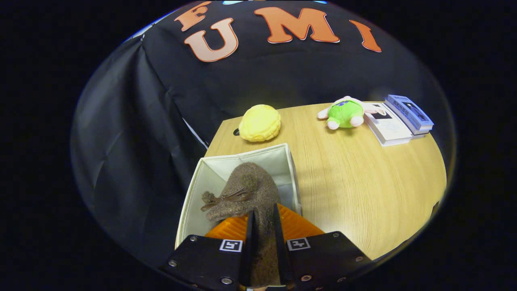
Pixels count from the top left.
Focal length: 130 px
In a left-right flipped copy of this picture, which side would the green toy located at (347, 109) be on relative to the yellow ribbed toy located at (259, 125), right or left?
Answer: Left
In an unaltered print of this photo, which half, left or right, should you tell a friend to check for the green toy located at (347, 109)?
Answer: Right
